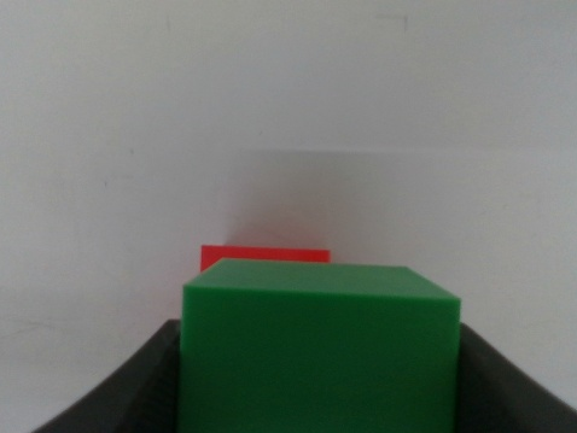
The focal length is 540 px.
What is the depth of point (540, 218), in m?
0.249
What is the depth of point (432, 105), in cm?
25.7
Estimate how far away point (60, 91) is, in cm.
26.7
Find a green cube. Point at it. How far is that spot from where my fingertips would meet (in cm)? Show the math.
Where the fingertips would meet: at (305, 367), depth ≈ 11.9 cm
Green cube: at (321, 341), depth ≈ 10.1 cm
Ahead = object depth - fingertip depth = 10.1 - 11.9 = -1.8 cm
Right of the fingertips ≈ 0.2 cm
Down from the fingertips ≈ -0.9 cm
Total distance = sqrt(ahead^2 + right^2 + down^2) = sqrt((-1.8)^2 + 0.2^2 + (-0.9)^2) = 2.0 cm
